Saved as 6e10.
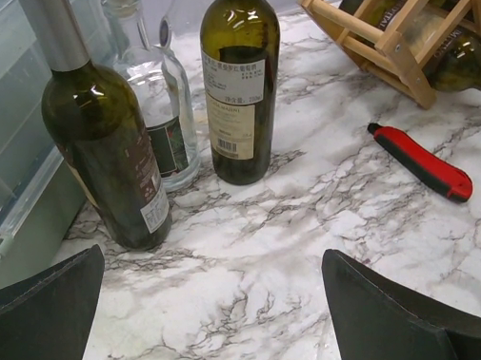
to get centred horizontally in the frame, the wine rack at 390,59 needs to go left.
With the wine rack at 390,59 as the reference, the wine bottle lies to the left in the picture.
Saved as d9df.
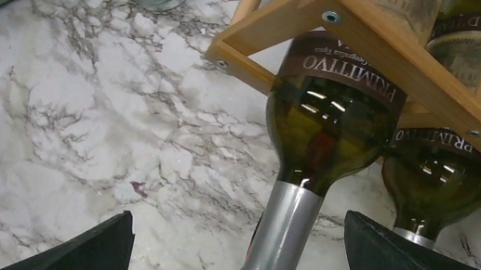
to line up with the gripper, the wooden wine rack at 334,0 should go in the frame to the left.
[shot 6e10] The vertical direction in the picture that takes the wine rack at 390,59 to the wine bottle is down.
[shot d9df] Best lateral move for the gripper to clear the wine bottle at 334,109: left.
